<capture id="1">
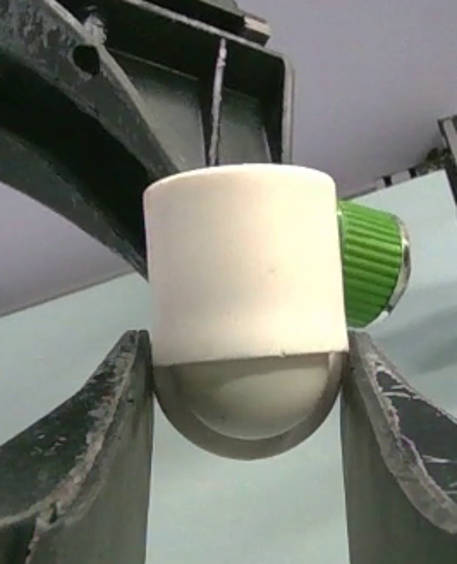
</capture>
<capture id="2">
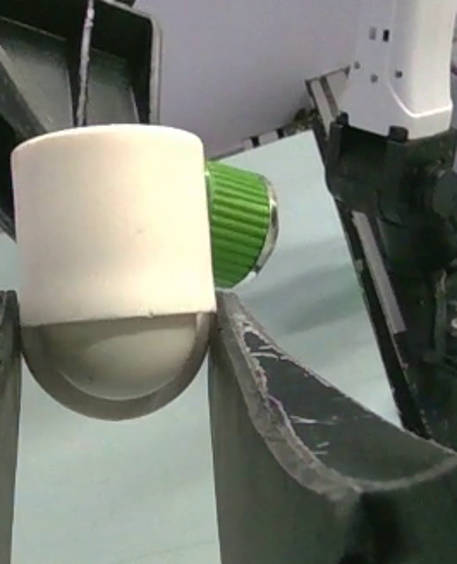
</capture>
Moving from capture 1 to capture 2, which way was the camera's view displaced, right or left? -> right
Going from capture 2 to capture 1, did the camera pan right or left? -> left
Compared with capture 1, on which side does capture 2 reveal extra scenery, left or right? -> right
